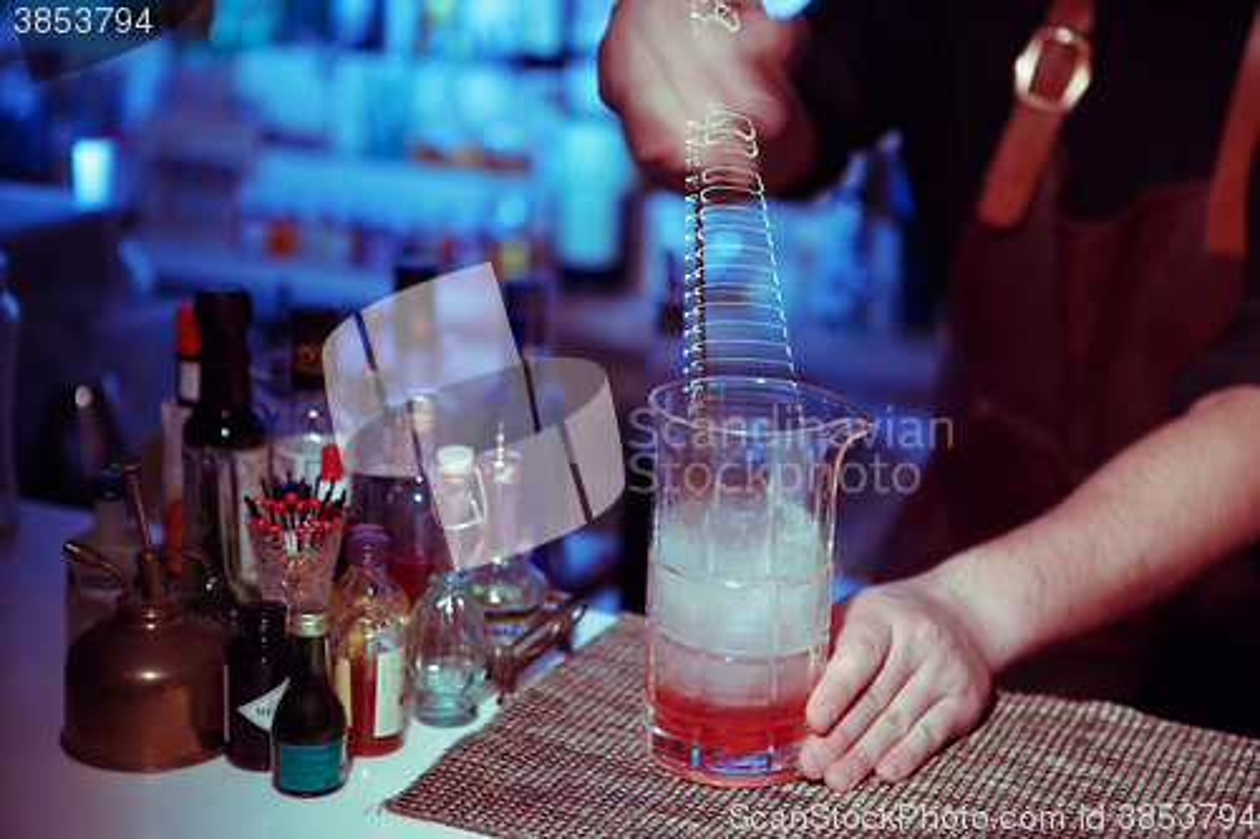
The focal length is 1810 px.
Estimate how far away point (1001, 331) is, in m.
1.37
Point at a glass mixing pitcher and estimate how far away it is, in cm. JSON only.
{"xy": [739, 570], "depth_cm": 87.9}
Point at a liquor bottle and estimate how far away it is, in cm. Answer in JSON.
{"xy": [230, 401], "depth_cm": 103.0}
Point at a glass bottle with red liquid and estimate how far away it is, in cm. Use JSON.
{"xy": [371, 663], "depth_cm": 92.5}
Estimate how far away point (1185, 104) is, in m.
1.34
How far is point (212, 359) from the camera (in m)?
1.02
